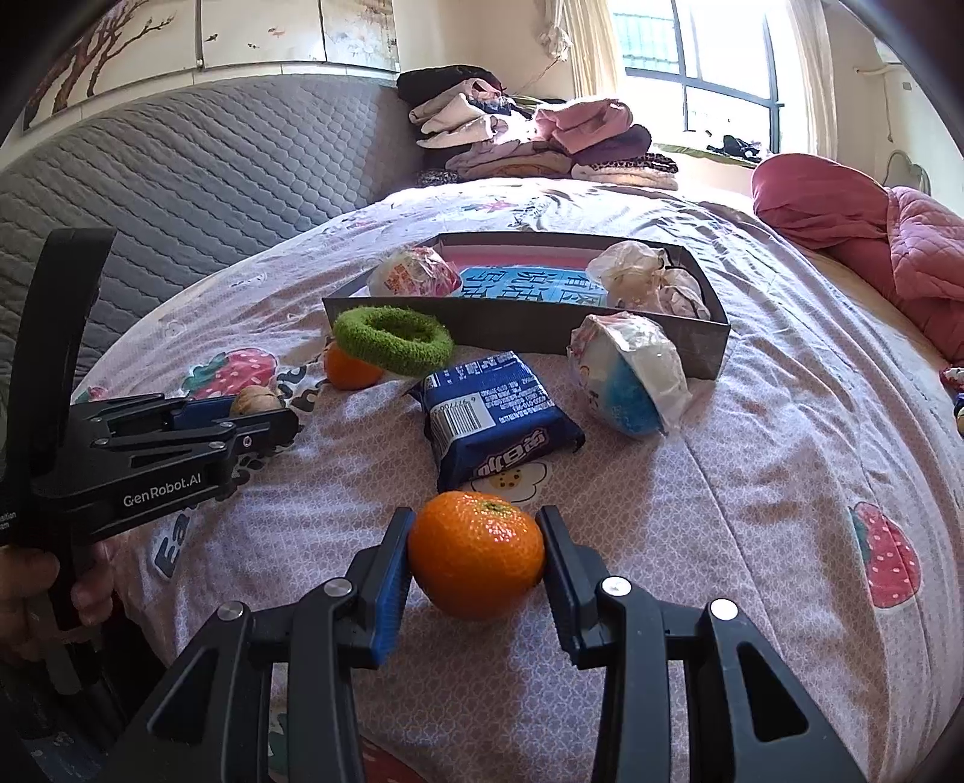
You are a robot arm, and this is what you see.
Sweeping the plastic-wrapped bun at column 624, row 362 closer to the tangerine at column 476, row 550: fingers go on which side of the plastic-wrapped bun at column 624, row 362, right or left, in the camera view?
right
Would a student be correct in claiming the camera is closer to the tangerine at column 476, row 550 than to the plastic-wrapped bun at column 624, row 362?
yes
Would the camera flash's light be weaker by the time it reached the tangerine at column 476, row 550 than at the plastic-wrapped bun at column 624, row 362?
no
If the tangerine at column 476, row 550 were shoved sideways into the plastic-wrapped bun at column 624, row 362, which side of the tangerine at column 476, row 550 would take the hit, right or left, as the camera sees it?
right
